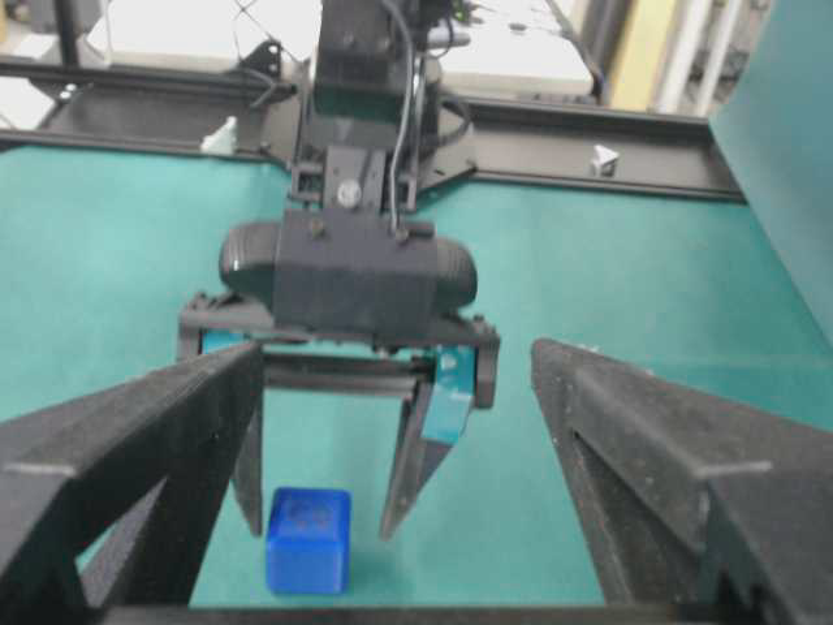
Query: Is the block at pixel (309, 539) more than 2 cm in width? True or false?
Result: True
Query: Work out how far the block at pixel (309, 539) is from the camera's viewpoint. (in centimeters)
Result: About 37.8 cm
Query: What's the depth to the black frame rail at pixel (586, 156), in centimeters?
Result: About 81.7 cm
